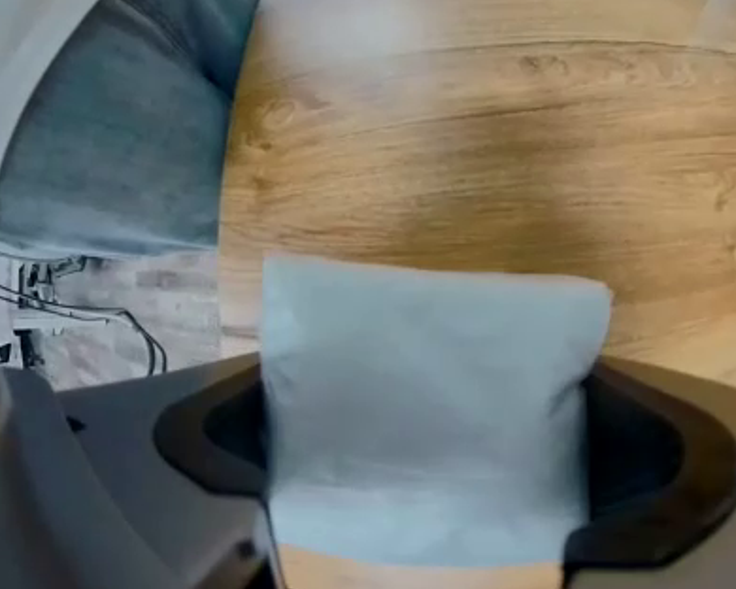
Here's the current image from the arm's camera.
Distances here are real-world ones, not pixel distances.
How distant is the point at (608, 176) from the point at (355, 10)? -> 25.1 cm
Tell me how far into the scene the point at (531, 25) sits, measured from the camera. -> 12.9 cm
How far apart are the point at (280, 50) and the point at (387, 133) in real space, point to point? -> 14.9 cm
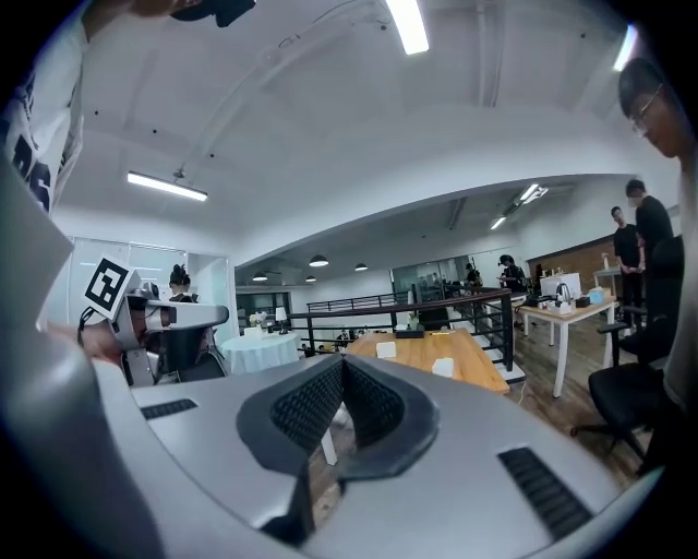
How distant is the table at (464, 352) from the container at (385, 352)? -> 51.0 cm
Tell me how far into the scene the packet at (441, 368) sits, measured from the camera. -> 68.4 cm
How far apart are the point at (356, 161) and the packet at (441, 368) in real space, point to point? -> 266.7 cm
